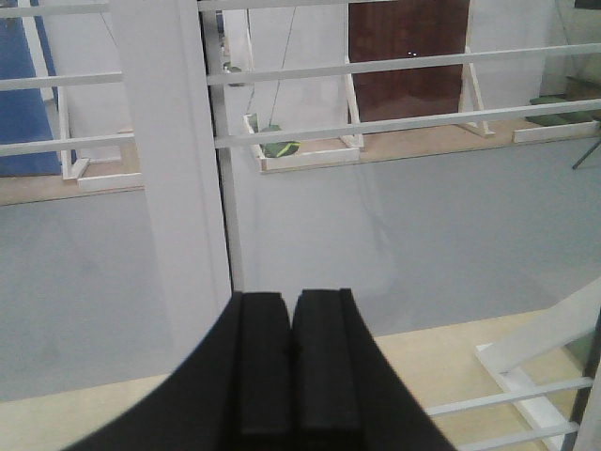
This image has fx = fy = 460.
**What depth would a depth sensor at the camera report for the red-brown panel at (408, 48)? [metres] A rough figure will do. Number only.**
0.48

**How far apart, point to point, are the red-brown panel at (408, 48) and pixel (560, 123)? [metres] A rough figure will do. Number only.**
0.22

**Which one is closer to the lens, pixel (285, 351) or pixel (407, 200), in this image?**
pixel (285, 351)

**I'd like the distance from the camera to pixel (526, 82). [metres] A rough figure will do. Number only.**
0.52

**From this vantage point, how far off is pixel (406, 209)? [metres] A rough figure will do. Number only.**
0.57

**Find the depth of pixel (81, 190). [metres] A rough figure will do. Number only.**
0.49

